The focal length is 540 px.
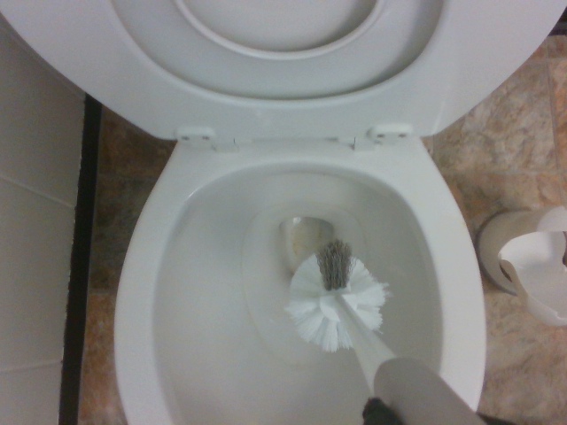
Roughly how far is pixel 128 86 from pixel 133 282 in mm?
199

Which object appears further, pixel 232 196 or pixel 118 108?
pixel 232 196

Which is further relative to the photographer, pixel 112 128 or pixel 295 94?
pixel 112 128

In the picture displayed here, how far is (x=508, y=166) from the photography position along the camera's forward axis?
0.92 m

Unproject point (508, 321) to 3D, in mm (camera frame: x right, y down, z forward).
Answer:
(358, 183, 865)

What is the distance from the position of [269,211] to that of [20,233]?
331mm

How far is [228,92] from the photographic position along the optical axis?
0.46 meters

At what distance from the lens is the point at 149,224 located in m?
0.55

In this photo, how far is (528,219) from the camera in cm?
76.4

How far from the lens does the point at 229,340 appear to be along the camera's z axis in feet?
2.12

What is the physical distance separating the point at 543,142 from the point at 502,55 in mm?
606

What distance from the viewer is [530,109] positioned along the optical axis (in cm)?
93.5

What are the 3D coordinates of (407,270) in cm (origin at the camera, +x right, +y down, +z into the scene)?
(13.2, 6.8, 58.1)

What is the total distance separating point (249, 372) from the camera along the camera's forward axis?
640 millimetres

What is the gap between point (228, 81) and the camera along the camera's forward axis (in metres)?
0.44

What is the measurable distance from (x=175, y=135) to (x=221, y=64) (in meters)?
0.11

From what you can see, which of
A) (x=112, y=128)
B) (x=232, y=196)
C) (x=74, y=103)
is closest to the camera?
(x=232, y=196)

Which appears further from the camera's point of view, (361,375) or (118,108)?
(361,375)

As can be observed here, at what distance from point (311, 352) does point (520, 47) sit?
17.20 inches

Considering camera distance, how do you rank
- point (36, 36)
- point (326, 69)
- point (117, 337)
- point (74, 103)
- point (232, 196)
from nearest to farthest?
1. point (36, 36)
2. point (326, 69)
3. point (117, 337)
4. point (232, 196)
5. point (74, 103)

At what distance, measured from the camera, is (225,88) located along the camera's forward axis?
0.45 metres

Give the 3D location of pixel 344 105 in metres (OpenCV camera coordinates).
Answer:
(0.050, -0.087, 0.457)

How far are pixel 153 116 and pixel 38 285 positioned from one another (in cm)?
40.7
